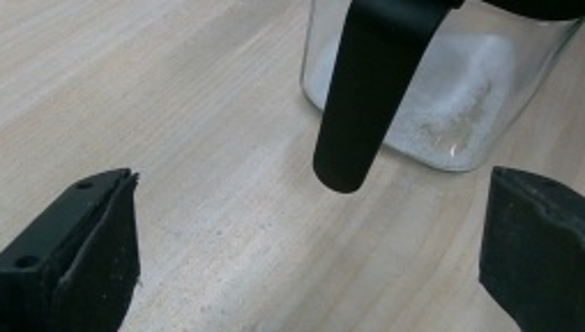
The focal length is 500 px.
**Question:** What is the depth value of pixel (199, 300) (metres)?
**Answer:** 0.140 metres

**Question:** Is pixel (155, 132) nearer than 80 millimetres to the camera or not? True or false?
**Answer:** false

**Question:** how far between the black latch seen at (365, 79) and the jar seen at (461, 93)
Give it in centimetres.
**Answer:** 4.3 centimetres

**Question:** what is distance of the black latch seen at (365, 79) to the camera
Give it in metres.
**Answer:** 0.116 metres

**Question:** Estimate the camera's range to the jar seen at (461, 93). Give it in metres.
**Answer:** 0.144 metres

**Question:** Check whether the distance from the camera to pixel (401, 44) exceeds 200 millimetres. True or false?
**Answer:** false

